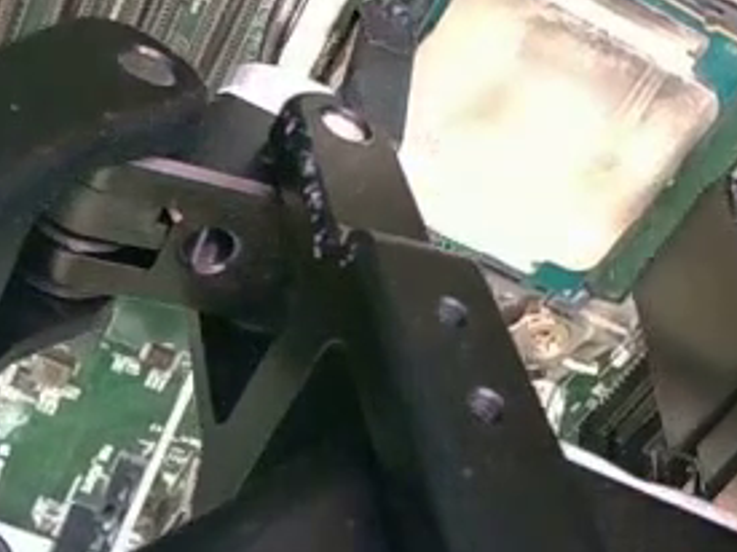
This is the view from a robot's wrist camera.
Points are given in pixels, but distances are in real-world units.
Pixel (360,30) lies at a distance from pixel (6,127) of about 5.8 centimetres.
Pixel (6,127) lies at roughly 8.9 centimetres from the camera.
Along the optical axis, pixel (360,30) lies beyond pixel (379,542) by 6.4 centimetres.
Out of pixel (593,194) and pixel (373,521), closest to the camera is pixel (373,521).
